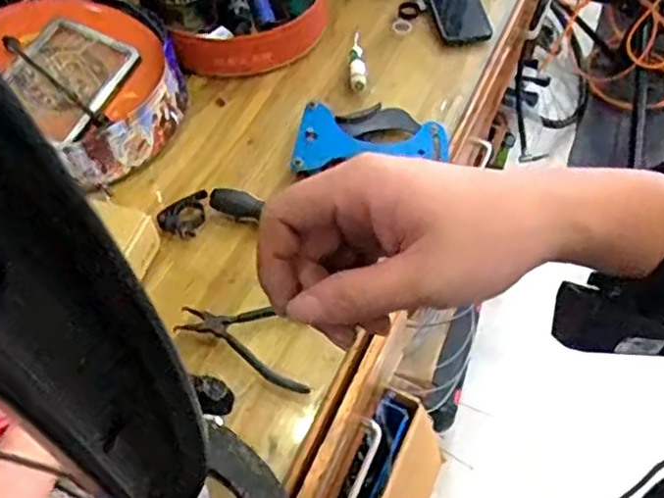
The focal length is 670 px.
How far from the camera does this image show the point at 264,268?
287 millimetres

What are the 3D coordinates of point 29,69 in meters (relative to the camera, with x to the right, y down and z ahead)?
(-0.386, -0.230, 0.865)

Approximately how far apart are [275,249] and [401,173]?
62 millimetres

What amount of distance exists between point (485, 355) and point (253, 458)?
1.238 metres

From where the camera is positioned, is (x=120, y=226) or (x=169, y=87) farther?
(x=169, y=87)

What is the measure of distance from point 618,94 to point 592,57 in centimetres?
19.6

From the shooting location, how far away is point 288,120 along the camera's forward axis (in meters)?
0.925

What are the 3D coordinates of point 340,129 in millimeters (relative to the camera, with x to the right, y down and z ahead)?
(11, -154, 871)

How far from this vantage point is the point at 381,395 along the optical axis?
90.0 cm

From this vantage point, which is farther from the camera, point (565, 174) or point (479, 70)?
point (479, 70)

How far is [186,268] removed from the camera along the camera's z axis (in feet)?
2.614

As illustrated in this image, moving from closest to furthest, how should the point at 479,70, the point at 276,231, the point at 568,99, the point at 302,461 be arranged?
1. the point at 276,231
2. the point at 302,461
3. the point at 479,70
4. the point at 568,99

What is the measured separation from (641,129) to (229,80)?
152.7 cm

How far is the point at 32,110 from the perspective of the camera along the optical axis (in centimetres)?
83.2

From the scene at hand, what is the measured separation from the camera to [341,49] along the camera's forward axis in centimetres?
99.0

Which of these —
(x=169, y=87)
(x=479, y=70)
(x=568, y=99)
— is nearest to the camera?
(x=169, y=87)

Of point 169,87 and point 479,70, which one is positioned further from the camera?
point 479,70

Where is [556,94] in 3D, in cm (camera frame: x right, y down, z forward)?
(65.0, -44.7, 193.7)

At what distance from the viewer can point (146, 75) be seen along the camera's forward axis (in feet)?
2.893

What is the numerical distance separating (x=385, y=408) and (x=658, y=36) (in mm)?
1791

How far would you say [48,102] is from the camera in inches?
33.39

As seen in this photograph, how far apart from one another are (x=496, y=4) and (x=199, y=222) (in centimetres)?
57.8

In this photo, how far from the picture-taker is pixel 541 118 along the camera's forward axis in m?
1.895
